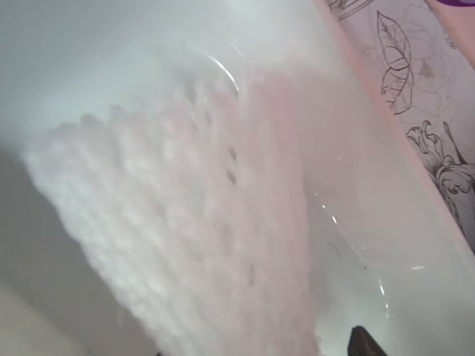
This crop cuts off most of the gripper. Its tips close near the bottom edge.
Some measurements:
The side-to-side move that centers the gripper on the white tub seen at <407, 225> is 6.3 centimeters right.
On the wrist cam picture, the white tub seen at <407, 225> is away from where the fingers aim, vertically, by 2.2 centimeters up.
